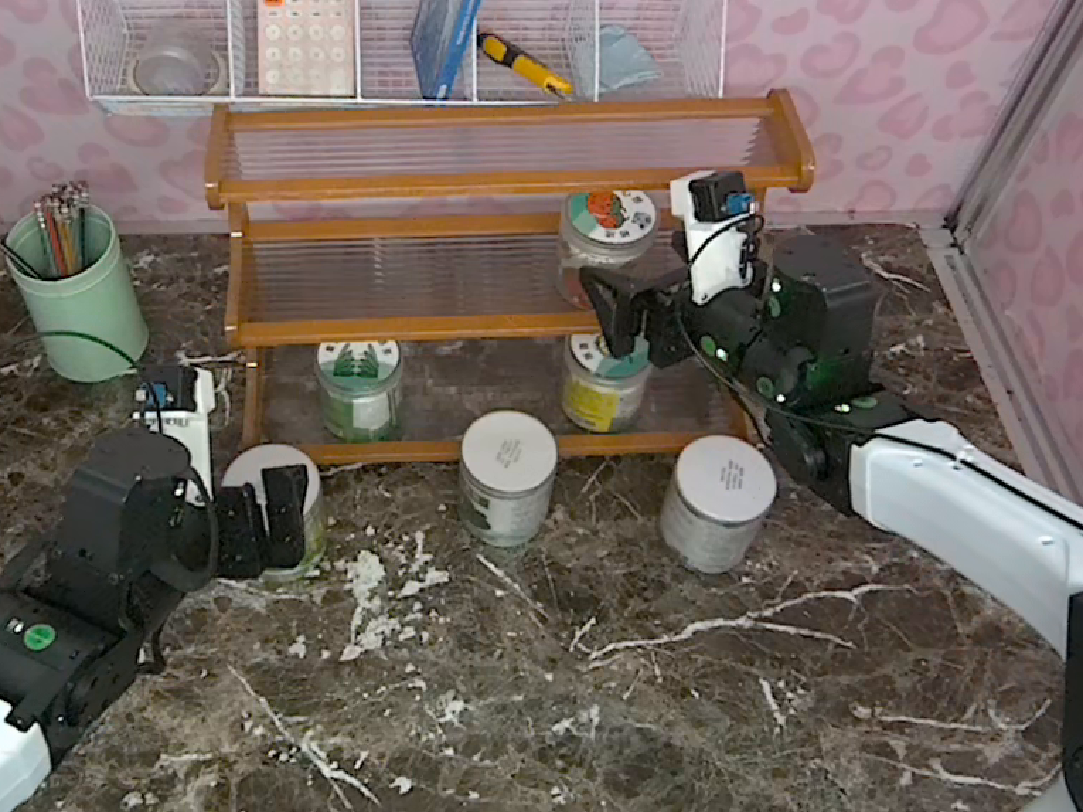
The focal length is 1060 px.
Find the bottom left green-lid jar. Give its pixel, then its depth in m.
(358, 380), 0.974 m
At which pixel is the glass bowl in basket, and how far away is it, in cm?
(163, 70), 98.0 cm
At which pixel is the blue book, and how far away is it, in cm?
(448, 7), 90.5 cm
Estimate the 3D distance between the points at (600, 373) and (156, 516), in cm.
50.2
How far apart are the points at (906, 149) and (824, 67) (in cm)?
16.4
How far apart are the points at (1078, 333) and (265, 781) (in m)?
0.910
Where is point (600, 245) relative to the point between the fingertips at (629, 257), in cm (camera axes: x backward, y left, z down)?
-1.5, 2.1, -1.0
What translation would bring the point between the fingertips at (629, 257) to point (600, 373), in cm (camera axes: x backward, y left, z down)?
-9.6, 0.6, 10.2
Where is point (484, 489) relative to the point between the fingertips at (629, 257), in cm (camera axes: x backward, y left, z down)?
-3.4, 11.7, 19.8
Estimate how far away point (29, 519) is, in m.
0.998
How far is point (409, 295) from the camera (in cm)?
119.1
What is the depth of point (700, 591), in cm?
94.1
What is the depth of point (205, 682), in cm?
89.4
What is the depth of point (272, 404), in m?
1.073
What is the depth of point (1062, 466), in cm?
106.7
